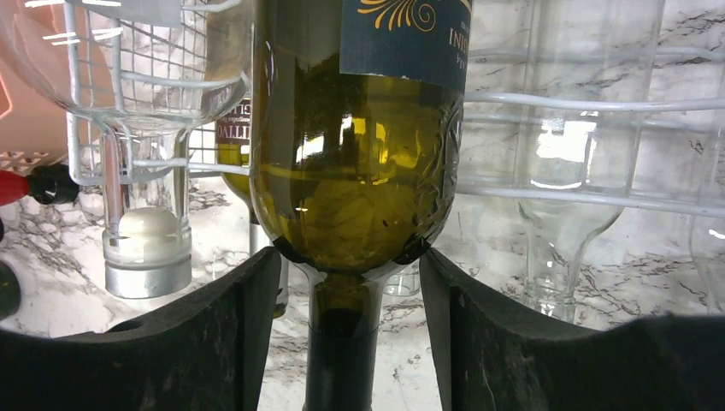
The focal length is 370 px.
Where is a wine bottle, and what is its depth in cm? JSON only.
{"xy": [358, 81], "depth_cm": 10.3}
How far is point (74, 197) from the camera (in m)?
0.379
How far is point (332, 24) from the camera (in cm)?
10.1
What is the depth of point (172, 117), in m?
0.146
